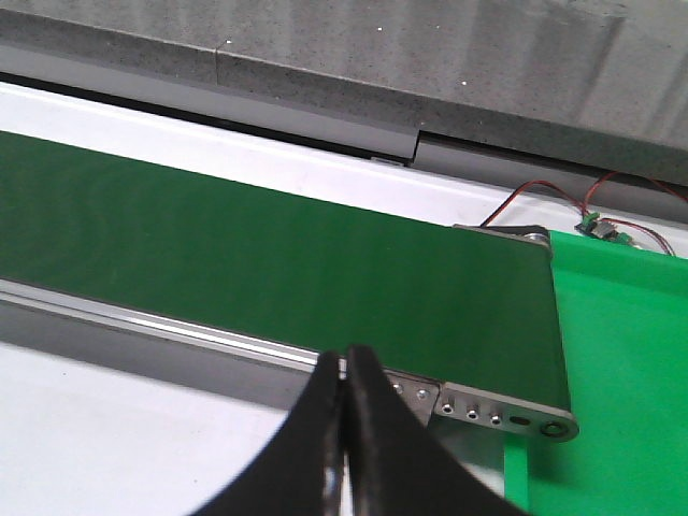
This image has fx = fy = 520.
the point at (x=133, y=176) distance from the point at (x=627, y=221) (centimetres) ... 46
the point at (x=470, y=335) camera distance (centimetres) ... 33
the point at (x=210, y=225) camera distance (centimetres) ... 38
the point at (x=133, y=176) camera range (centimetres) ... 41
which farther the point at (x=12, y=297) vs the point at (x=191, y=154) ... point at (x=191, y=154)
the point at (x=629, y=313) camera range (centimetres) ... 45
the point at (x=627, y=221) range from camera (centimetres) ... 53
